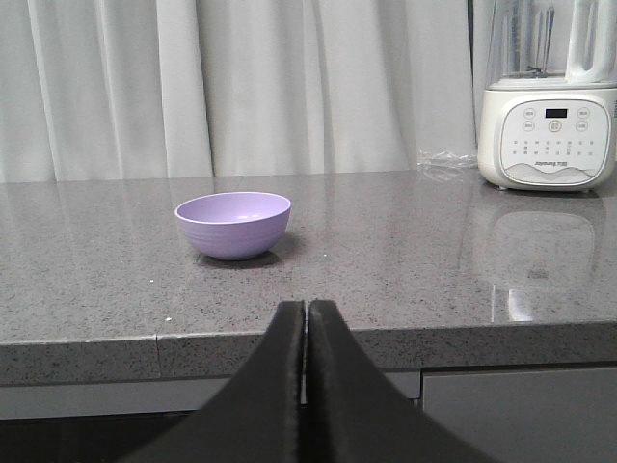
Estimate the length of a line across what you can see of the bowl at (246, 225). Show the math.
Real size ≈ 11.3 cm
Opposite edges: (180, 225), (285, 225)
Size in the image = 285 − 180 = 105 px
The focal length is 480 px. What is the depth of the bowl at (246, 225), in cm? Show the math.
Depth = focal length × real size ÷ size in the image = 480 × 11.3 ÷ 105 = 51.7 cm
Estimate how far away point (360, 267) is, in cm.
51.5
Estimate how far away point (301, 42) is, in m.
0.953
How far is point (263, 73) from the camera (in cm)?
95.8
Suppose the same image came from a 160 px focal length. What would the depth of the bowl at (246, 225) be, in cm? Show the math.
Depth = focal length × real size ÷ size in the image = 160 × 11.3 ÷ 105 = 17.2 cm
